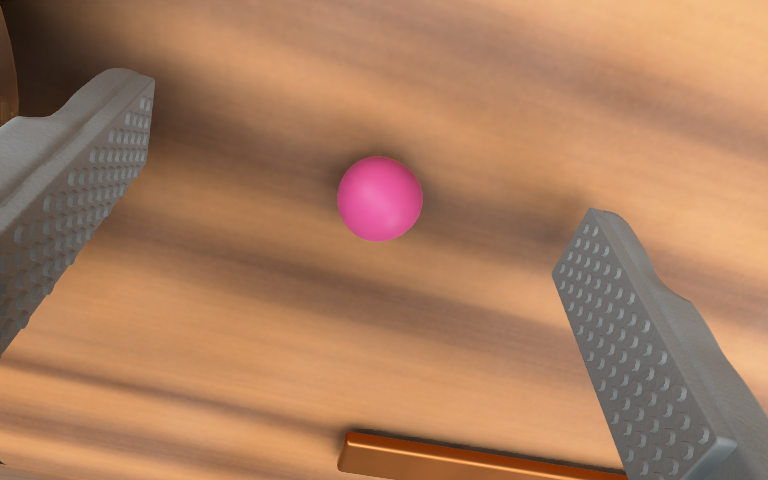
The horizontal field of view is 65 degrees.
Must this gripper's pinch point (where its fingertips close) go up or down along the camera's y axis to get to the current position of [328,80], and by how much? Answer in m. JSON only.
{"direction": "up", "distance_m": 0.026}

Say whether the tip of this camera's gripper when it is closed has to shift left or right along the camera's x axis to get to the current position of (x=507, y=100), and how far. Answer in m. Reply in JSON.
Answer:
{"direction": "right", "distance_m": 0.034}

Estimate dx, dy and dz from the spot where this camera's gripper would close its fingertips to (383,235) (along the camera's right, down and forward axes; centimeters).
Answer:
(0.3, 1.2, 0.3)

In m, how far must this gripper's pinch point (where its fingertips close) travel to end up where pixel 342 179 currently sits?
0.01

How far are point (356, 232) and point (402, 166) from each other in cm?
2.0

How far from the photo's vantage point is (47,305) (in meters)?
0.19

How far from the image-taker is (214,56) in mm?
145

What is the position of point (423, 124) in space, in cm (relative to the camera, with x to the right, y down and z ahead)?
(1.0, -3.0, 15.4)

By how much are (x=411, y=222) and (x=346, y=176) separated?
0.02 m

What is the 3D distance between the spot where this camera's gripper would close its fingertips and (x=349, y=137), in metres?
0.02

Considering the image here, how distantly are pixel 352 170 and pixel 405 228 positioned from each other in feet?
0.06

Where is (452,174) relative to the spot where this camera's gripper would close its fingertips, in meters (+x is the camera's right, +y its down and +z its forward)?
(0.021, -0.005, 0.017)

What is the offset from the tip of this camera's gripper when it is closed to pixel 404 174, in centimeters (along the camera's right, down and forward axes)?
(0.8, -0.3, 0.2)

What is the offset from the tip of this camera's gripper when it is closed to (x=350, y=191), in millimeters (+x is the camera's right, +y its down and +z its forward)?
(-5, 1, 1)

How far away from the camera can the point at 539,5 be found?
0.453 ft

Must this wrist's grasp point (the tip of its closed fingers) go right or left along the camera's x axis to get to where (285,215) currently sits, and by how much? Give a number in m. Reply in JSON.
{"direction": "left", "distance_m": 0.025}

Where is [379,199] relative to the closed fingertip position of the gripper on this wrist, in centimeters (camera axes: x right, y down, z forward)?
(0.2, 0.3, -0.2)

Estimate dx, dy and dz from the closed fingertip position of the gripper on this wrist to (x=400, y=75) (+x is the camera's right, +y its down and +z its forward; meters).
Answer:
(0.007, -0.027, 0.002)

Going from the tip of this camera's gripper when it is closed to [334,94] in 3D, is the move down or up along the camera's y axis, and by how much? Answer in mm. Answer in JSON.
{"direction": "up", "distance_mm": 23}

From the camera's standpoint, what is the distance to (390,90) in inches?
5.88
